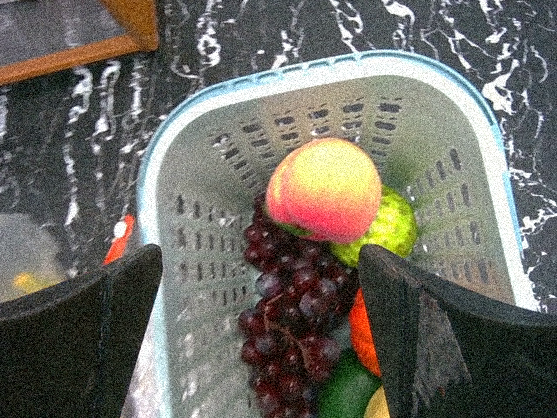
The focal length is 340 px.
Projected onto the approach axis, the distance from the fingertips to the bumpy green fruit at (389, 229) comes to 7.2 cm.
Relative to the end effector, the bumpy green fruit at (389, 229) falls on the right.
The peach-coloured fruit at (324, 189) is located 7.8 cm from the end effector's fingertips.
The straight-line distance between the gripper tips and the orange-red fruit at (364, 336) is 13.1 cm.
